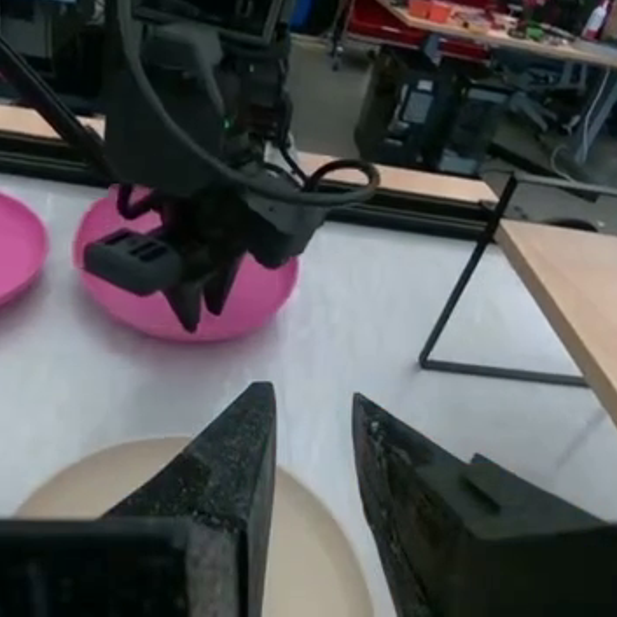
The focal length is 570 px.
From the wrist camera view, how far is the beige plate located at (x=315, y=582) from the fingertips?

9.4 in

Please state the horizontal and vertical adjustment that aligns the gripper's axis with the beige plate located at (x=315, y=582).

0.9 in right, 7.6 in down

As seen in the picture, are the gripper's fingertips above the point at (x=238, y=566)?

yes

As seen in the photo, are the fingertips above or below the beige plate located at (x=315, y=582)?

above

